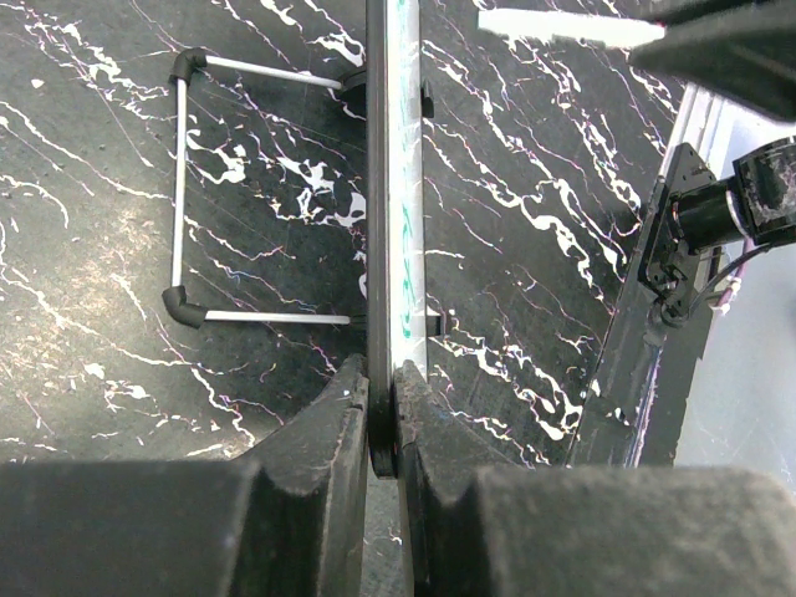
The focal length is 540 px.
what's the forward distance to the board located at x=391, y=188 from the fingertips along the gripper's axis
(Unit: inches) Roughly 1.0 in
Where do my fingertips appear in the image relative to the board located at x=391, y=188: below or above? Below
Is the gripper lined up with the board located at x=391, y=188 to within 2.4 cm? Nope
